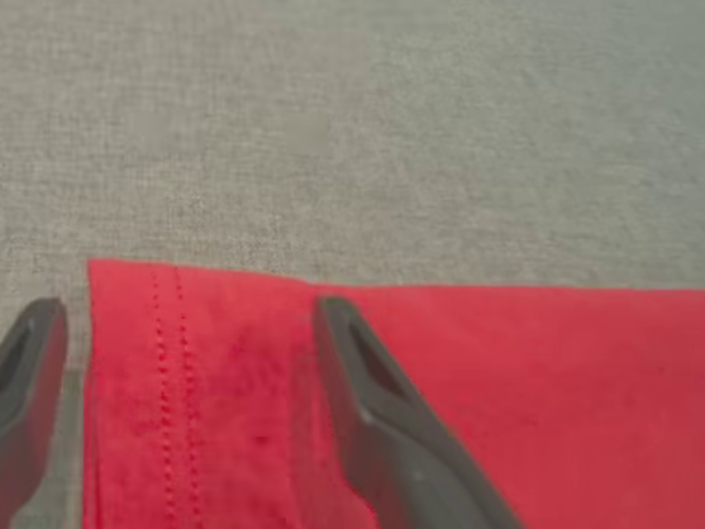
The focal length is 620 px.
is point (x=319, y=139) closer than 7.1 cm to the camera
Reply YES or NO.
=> NO.
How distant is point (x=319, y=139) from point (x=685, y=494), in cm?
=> 11.6 cm.
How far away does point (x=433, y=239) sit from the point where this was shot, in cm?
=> 16.3 cm.
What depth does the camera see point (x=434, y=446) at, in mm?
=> 80 mm.
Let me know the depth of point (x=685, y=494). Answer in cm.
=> 13.9 cm.
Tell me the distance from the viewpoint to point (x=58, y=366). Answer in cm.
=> 9.3 cm.
